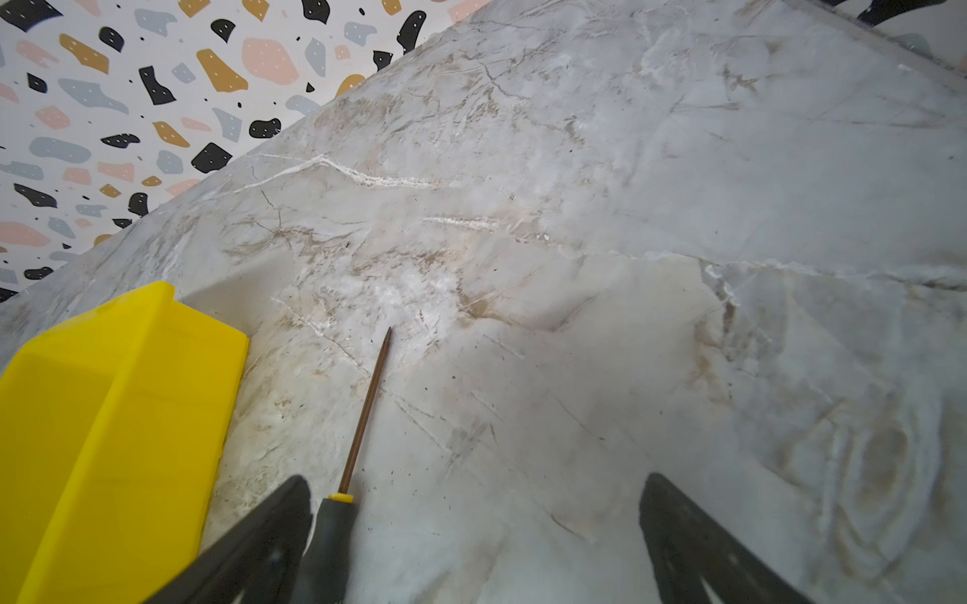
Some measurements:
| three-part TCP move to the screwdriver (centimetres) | left by 7.7, down by 9.8, forward by 3.1 |
